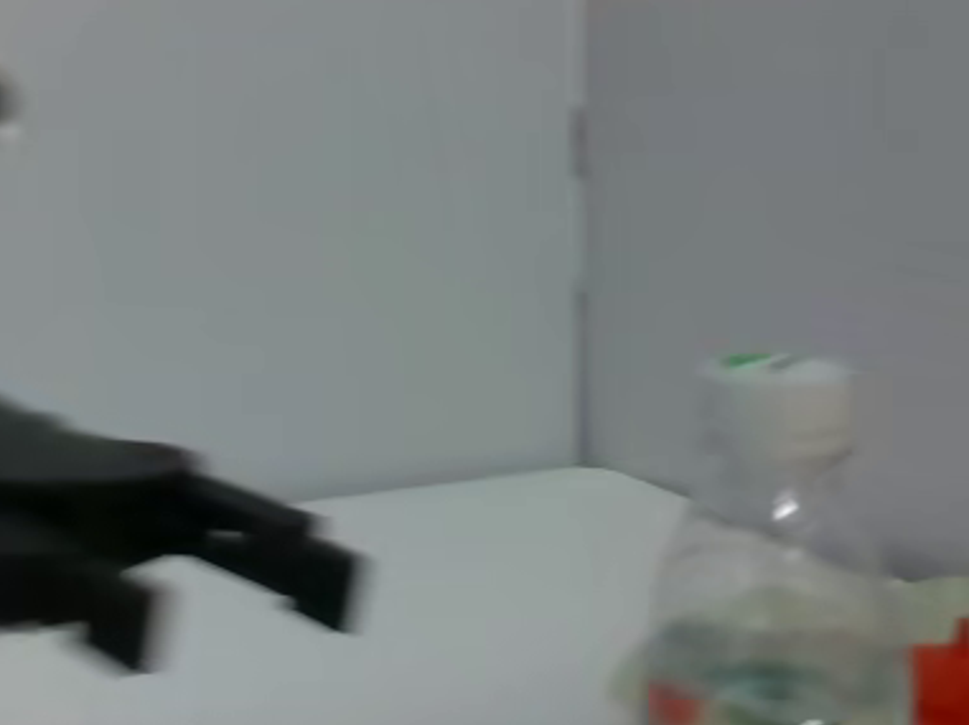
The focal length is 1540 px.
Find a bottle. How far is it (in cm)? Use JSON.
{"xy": [776, 662], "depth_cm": 32.7}
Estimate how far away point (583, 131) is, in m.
0.945
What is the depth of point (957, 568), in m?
0.735
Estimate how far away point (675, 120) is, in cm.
87.1
